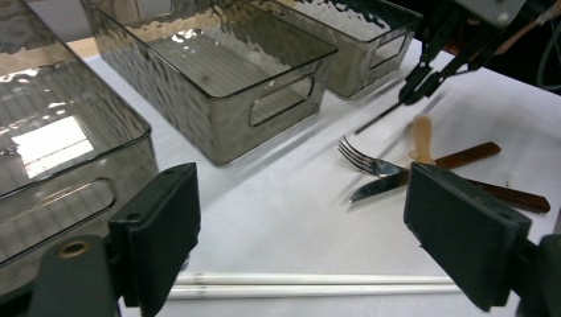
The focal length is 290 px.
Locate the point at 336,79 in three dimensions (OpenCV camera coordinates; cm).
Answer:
(7.0, -9.8, 35.5)

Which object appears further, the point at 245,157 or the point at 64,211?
the point at 245,157

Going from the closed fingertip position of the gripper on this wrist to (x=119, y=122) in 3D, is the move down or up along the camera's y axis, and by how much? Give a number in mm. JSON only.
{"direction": "up", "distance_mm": 36}

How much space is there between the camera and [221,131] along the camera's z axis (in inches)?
9.08

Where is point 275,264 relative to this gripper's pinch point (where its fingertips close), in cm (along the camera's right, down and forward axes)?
(-1.3, 6.9, 9.3)

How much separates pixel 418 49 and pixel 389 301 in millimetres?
441

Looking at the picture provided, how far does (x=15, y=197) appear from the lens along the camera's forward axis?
0.455 feet

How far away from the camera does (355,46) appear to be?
12.35 inches

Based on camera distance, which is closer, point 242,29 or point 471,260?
point 471,260

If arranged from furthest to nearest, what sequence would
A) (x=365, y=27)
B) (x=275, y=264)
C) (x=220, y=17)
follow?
(x=365, y=27) > (x=220, y=17) > (x=275, y=264)

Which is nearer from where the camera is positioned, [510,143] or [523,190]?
[523,190]

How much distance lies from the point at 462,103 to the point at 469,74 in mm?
96

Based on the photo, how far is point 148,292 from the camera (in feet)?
0.218

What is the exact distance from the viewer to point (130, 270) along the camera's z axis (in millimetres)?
64

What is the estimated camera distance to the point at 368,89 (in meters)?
0.386

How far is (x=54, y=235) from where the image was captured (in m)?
0.172

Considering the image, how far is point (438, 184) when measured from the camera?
82 millimetres

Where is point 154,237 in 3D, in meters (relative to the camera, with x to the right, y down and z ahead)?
(-0.029, 0.018, 0.066)

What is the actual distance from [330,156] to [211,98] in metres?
0.136

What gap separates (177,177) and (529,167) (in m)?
0.379

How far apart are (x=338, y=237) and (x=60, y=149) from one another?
0.252m

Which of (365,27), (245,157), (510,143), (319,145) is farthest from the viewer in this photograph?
(365,27)

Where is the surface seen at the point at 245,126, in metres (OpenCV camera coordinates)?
(-0.030, -0.028, 0.248)

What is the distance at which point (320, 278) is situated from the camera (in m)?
0.203

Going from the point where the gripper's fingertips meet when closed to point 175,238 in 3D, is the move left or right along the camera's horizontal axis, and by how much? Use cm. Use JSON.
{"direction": "left", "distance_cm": 3.8}

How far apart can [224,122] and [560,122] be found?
0.445 m

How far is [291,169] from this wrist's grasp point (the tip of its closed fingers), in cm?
15.8
